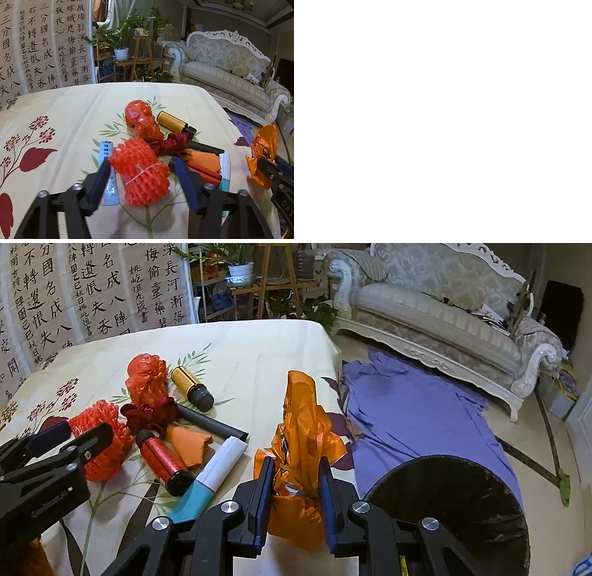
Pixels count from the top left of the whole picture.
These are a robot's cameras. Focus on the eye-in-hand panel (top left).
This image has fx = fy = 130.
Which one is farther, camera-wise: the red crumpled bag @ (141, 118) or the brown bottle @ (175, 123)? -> The brown bottle, I'd say.
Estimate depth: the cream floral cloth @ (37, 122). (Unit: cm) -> 21.5cm.
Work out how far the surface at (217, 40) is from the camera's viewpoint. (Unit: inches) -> 63.6in or so.
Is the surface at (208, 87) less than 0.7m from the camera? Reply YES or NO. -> NO.
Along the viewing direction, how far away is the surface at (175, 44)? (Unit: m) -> I'd estimate 1.468m.
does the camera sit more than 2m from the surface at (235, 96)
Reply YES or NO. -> NO.
